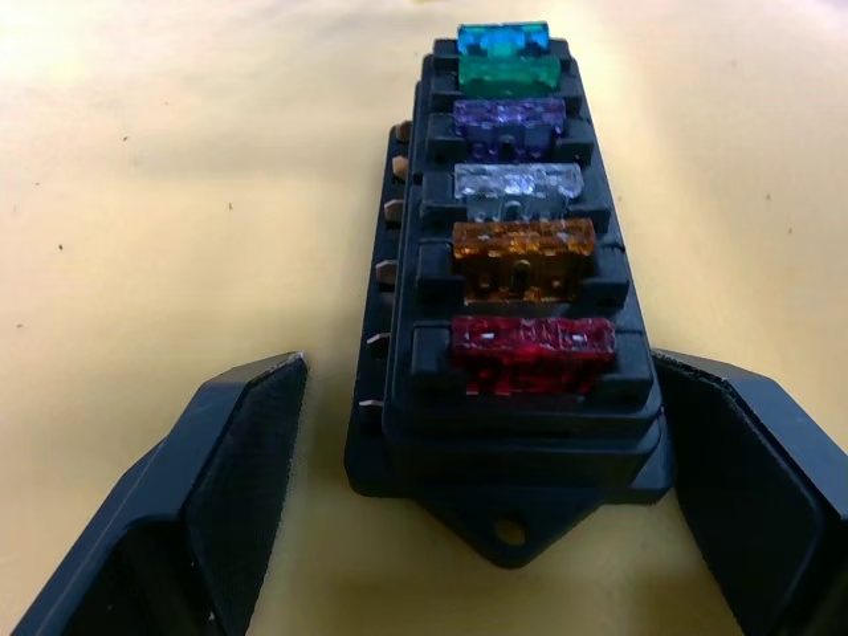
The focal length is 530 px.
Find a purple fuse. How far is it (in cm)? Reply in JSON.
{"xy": [501, 129], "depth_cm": 10.5}
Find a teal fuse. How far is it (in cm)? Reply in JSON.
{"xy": [517, 39], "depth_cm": 12.1}
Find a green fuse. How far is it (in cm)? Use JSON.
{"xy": [484, 76], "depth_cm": 11.5}
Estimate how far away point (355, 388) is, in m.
0.09
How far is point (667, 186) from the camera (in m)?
0.13
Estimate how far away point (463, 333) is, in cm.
7.2
